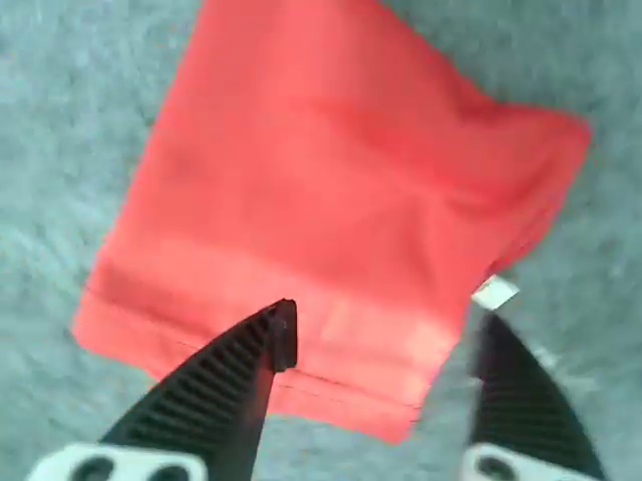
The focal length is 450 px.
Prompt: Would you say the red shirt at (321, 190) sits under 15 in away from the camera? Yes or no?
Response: Yes.

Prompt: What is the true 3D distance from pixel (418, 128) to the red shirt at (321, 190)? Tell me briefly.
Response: About 1.7 in, straight-line.

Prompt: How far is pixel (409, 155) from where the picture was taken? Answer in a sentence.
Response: I'd estimate 6.6 in.

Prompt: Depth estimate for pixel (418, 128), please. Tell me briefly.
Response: 6.5 in or so.

